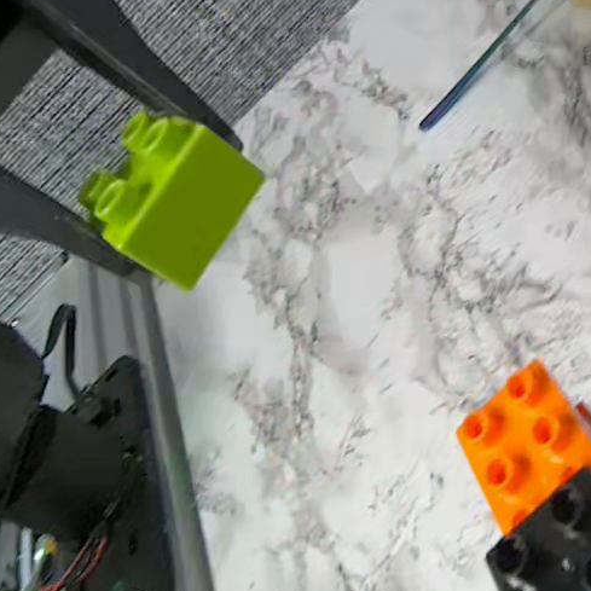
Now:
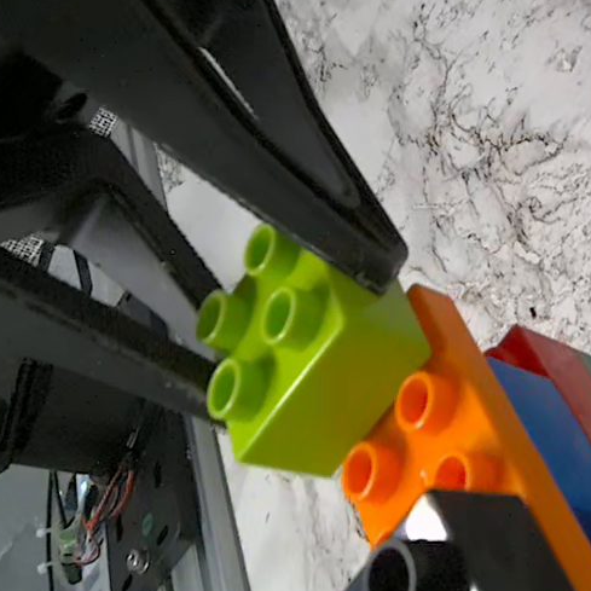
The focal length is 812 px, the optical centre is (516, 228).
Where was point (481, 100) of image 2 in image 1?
[487, 249]
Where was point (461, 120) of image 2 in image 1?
[467, 262]
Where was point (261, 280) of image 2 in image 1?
moved
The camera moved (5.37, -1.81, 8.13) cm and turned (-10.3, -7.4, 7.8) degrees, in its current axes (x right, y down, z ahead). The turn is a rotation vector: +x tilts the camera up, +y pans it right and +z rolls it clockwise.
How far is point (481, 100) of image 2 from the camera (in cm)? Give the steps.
In image 1: (487, 249)
Lens distortion: small, but non-square pixels can throw off triangulation
Depth ≈ 36.1 cm
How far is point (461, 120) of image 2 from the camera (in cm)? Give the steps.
In image 1: (467, 262)
Lens distortion: small, but non-square pixels can throw off triangulation
Depth ≈ 36.7 cm
